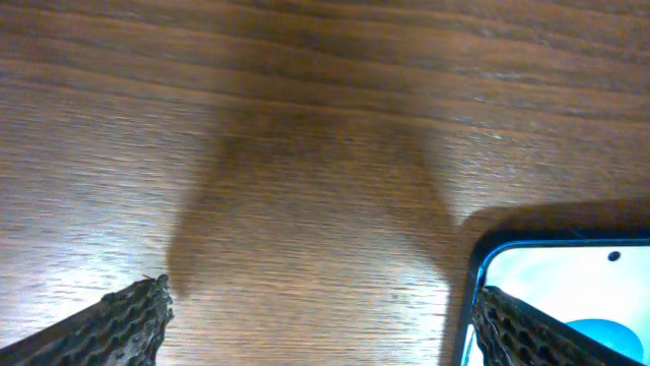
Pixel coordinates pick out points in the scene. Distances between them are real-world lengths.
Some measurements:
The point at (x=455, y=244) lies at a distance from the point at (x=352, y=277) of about 3.4 cm.
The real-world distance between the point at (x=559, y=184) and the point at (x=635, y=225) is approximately 3.1 cm.
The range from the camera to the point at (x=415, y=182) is 9.5 cm.
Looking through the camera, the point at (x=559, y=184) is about 9.7 cm away.
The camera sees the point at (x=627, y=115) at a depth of 9.1 cm.
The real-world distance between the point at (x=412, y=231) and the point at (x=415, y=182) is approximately 1.6 cm.
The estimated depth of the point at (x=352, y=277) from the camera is 10.5 cm.
